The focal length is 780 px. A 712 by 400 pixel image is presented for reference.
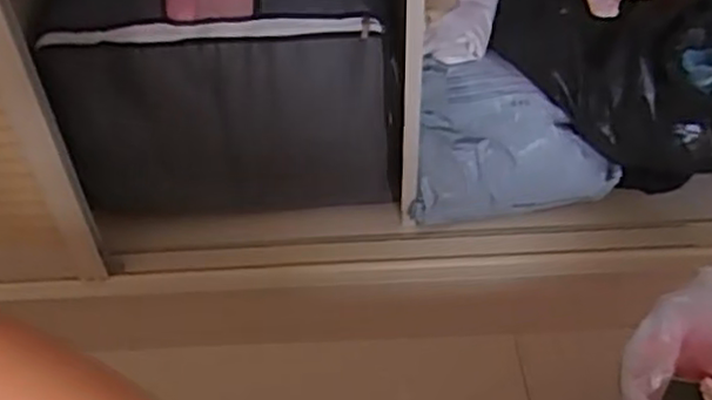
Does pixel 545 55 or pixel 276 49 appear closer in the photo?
pixel 276 49

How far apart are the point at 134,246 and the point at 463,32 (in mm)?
543

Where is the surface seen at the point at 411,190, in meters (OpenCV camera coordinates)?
(0.080, -0.013, 1.128)

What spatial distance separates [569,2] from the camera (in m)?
1.086

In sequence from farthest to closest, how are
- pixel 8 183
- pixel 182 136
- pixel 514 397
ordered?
pixel 514 397 > pixel 182 136 > pixel 8 183

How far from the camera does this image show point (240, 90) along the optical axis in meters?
0.991

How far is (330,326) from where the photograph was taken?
3.714 feet

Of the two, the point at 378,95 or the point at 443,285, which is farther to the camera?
the point at 443,285

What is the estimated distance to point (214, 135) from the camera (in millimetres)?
1033

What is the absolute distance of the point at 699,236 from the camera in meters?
1.112

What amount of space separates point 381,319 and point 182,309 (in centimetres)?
28.4

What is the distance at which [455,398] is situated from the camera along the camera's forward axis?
4.233ft

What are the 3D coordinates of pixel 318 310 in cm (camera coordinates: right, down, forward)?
(-5.2, 15.6, 110.3)

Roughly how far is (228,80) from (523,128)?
39.7 centimetres

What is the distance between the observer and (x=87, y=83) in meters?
0.979

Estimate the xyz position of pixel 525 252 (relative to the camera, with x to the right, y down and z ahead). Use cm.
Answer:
(23.7, 7.4, 109.5)

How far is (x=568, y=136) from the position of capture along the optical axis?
1.069 metres

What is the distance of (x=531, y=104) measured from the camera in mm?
1054

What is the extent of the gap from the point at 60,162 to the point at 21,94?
10.5 cm

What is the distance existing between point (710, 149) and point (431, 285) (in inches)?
15.79

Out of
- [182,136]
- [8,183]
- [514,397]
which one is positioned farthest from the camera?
[514,397]

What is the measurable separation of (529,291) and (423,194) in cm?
20.3

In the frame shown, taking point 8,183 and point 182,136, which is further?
point 182,136
